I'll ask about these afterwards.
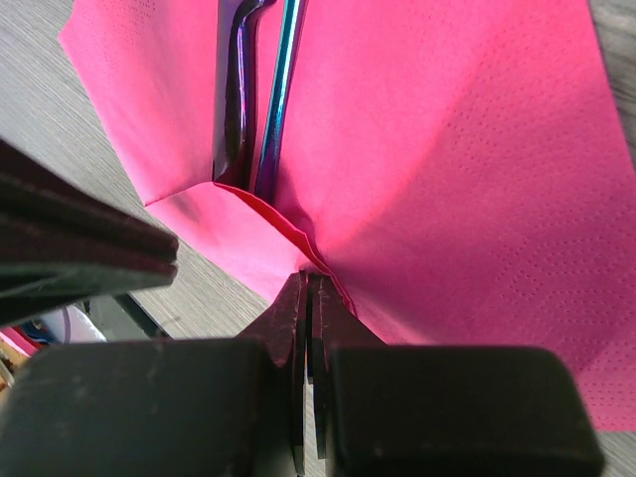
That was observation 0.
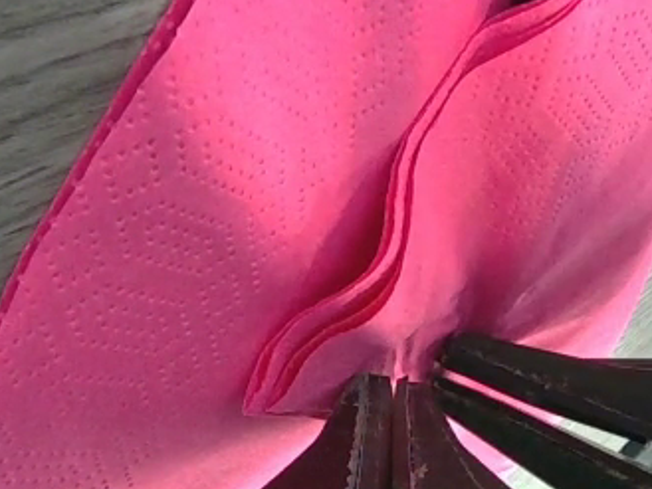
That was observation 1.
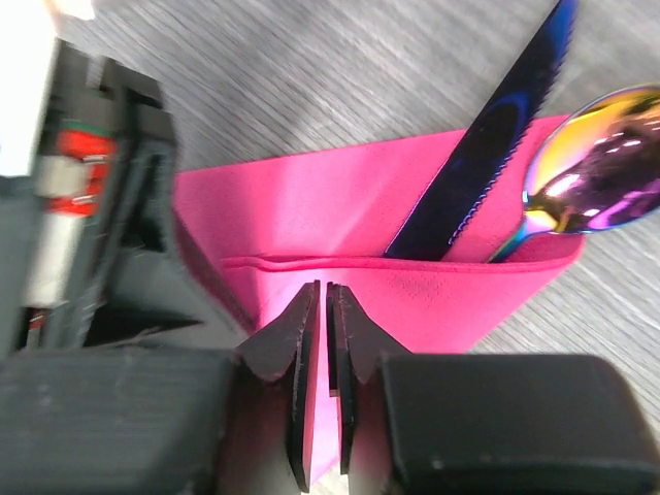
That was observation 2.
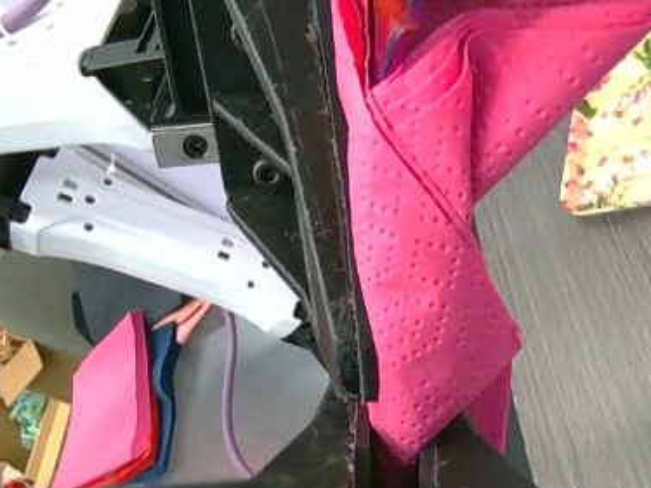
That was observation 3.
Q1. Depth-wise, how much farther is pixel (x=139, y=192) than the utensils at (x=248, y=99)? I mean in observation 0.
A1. Pixel (x=139, y=192) is farther by 3.1 inches.

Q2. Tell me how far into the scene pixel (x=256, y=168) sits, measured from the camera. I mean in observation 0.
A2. Looks like 5.6 inches.

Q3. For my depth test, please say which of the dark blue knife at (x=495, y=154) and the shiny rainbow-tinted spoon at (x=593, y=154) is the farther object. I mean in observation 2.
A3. The dark blue knife is further away.

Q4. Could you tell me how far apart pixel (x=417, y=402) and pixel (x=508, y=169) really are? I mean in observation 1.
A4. Around 1.6 inches, point to point.

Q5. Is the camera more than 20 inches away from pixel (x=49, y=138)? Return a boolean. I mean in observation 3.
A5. false

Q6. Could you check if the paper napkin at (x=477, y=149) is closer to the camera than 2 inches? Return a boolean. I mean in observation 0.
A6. false

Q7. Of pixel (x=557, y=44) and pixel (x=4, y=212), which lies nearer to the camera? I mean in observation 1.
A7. Should be pixel (x=4, y=212).

